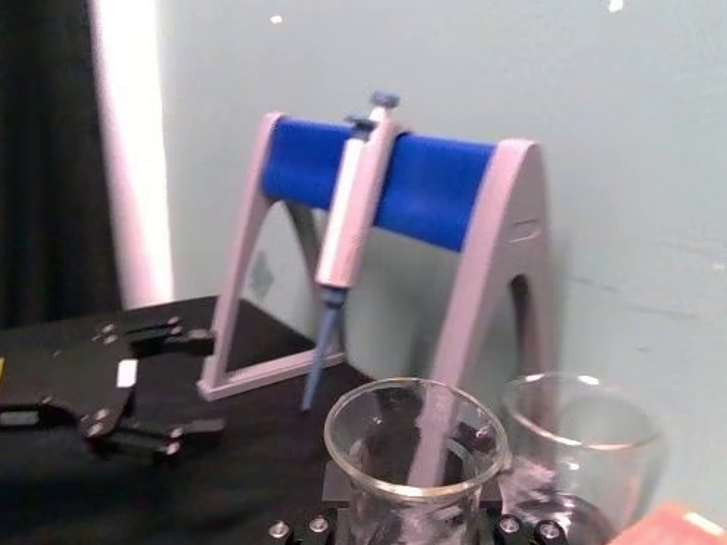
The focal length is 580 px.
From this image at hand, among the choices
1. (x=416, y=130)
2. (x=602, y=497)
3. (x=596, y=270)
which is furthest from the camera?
(x=416, y=130)

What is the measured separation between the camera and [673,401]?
0.37 meters

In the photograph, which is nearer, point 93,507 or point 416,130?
point 93,507

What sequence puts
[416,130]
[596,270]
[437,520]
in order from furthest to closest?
1. [416,130]
2. [596,270]
3. [437,520]

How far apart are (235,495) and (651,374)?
31.3cm

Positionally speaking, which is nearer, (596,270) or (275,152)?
(596,270)

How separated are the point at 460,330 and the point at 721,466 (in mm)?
188

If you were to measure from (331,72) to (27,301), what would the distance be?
0.69 metres

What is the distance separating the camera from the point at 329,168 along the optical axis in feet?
1.54

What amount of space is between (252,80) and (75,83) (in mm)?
360

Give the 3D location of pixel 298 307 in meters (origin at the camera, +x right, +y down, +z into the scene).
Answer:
(-0.083, 0.045, 0.750)

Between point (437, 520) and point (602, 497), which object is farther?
point (602, 497)

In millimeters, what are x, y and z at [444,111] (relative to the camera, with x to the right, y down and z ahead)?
(70, -137, 498)

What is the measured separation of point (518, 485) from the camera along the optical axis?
348 mm

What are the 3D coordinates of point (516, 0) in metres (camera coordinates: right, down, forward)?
(0.112, -0.198, 0.425)

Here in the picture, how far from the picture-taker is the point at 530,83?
42.6 cm

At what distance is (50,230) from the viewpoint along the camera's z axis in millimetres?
973

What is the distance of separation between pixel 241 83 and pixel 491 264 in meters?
0.56

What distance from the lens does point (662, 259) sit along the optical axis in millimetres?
364

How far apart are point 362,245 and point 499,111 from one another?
155mm

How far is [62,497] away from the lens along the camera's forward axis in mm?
426

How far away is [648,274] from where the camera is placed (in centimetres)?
37.4

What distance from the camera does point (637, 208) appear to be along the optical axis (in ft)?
1.23
